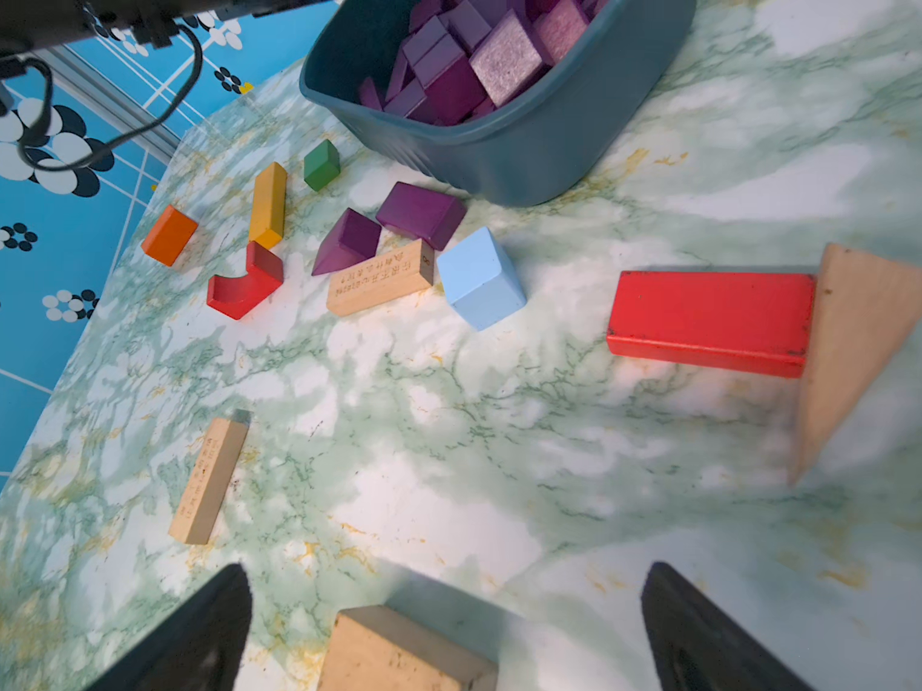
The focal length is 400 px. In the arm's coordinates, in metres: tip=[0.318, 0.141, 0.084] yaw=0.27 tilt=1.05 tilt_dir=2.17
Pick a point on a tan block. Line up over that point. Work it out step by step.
Tan block: at (398, 676)
Going straight down, the gripper lands at: (535, 590)
Error right in the picture: about -0.041 m
Error up in the picture: about -0.025 m
Picture right, in the arm's axes = (cos(yaw), sin(yaw)) = (cos(0.27), sin(0.27)) = (0.964, 0.267)
Picture up, in the arm's axes = (-sin(yaw), cos(yaw)) = (-0.267, 0.964)
Move = error right * picture right + error up * picture up = -0.041 * (0.964, 0.267) + (-0.025) * (-0.267, 0.964) = (-0.033, -0.035) m
Target = tip + move = (0.318, 0.141) + (-0.033, -0.035) = (0.285, 0.106) m
Distance to move = sqrt((-0.033)^2 + (-0.035)^2) = 0.048 m
Already lined up (within 0.02 m)? 0.048 >= 0.02, so no
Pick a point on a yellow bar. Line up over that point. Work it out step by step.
Yellow bar: at (269, 207)
Going straight down, the gripper lands at: (535, 590)
Error right in the picture: about -0.201 m
Error up in the picture: about 0.276 m
Picture right, in the arm's axes = (cos(yaw), sin(yaw)) = (cos(0.27), sin(0.27)) = (0.964, 0.267)
Picture up, in the arm's axes = (-sin(yaw), cos(yaw)) = (-0.267, 0.964)
Move = error right * picture right + error up * picture up = -0.201 * (0.964, 0.267) + 0.276 * (-0.267, 0.964) = (-0.267, 0.212) m
Target = tip + move = (0.318, 0.141) + (-0.267, 0.212) = (0.051, 0.353) m
Distance to move = sqrt((-0.267)^2 + 0.212^2) = 0.341 m
Already lined up (within 0.02 m)? 0.341 >= 0.02, so no
